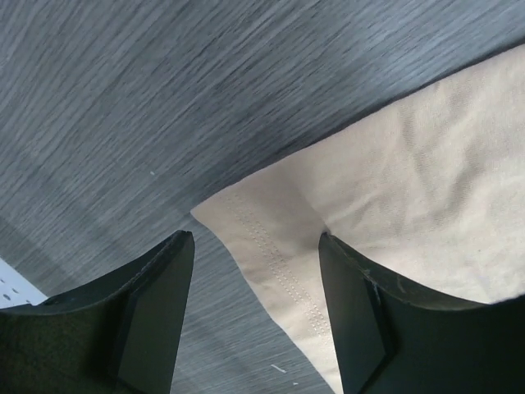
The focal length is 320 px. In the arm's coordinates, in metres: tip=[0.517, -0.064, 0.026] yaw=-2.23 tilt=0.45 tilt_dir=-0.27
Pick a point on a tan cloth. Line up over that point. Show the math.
Tan cloth: at (418, 185)
Going straight down, the gripper lands at: (258, 230)
Gap right in the image ≈ 0.067 m
Gap up in the image ≈ 0.029 m
Image right, in the arm's axes = (cos(yaw), sin(yaw)) = (cos(-2.23), sin(-2.23)) = (-0.612, -0.790)
Image up, in the arm's axes = (-sin(yaw), cos(yaw)) = (0.790, -0.612)
Move = gap right × image right + gap up × image up = 0.067 × (-0.612, -0.790) + 0.029 × (0.790, -0.612) = (-0.018, -0.071) m
Goal = tip + move = (0.517, -0.064) + (-0.018, -0.071) = (0.499, -0.135) m
Length of the move = √((-0.018)² + (-0.071)²) = 0.073 m
Lined up before the move (within 0.02 m)? 0.073 ≥ 0.02, so no
